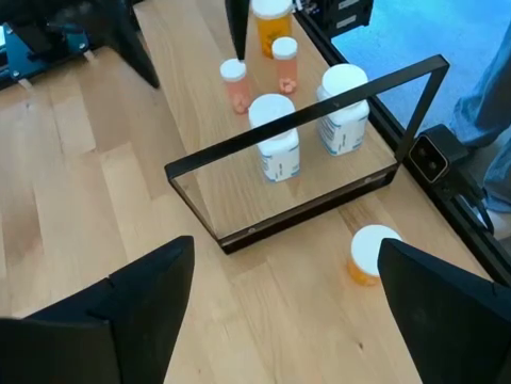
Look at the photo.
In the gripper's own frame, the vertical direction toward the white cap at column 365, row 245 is down.
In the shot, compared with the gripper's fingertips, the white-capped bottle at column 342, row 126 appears higher.
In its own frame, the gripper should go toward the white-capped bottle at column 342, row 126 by 6.7 centimetres right and 0.7 centimetres up.
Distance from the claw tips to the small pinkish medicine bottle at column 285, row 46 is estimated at 30.1 centimetres.
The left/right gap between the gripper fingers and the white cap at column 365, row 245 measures 8.4 centimetres right.
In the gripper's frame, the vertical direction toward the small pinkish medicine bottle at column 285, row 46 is up.
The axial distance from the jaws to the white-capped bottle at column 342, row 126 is 22.1 centimetres.
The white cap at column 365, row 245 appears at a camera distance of 29.9 centimetres.
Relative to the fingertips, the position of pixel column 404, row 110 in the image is higher.
